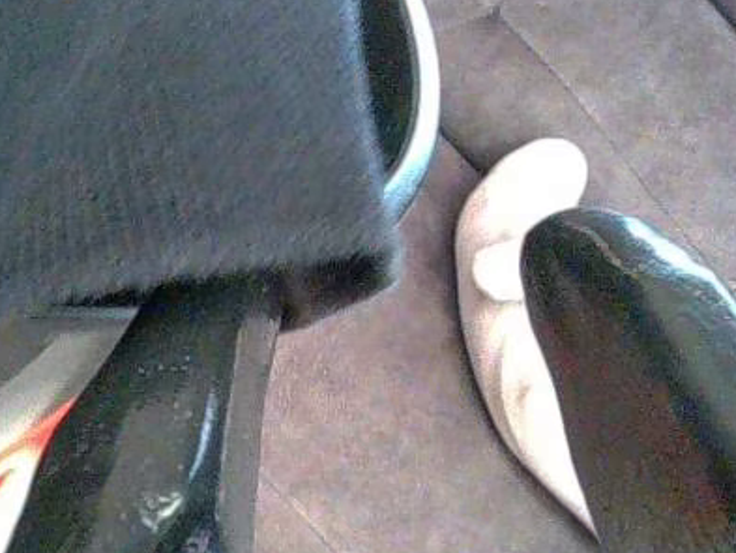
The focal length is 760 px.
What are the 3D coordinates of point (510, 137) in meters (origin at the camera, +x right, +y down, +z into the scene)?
(0.150, -0.149, 0.837)

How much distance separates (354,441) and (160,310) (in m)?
0.50

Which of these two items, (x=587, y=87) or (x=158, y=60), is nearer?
(x=158, y=60)

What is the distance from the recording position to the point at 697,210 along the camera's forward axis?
0.85 meters

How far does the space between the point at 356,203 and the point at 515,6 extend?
80.0 cm

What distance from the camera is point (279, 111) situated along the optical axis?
0.08 m

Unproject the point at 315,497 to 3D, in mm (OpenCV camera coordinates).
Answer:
(-38, 158, 545)

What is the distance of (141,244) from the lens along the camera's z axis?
0.07 metres

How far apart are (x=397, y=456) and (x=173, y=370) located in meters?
0.52

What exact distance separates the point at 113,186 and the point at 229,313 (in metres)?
0.02

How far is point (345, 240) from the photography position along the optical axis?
79 millimetres

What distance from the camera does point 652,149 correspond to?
2.730 feet

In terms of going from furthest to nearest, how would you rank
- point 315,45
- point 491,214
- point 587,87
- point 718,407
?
point 587,87
point 491,214
point 315,45
point 718,407

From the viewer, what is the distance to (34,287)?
2.81 inches

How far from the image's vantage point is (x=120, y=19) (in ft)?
0.27

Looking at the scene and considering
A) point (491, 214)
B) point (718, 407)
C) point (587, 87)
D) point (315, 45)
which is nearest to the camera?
point (718, 407)

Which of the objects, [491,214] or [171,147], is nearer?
[171,147]

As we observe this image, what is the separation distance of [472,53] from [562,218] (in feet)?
2.53

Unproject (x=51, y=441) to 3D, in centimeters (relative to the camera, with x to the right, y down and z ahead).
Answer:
(-2.7, 1.4, 6.3)

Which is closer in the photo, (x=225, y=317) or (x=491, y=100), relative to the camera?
(x=225, y=317)

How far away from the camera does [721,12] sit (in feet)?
2.67

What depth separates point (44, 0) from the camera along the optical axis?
0.271 feet
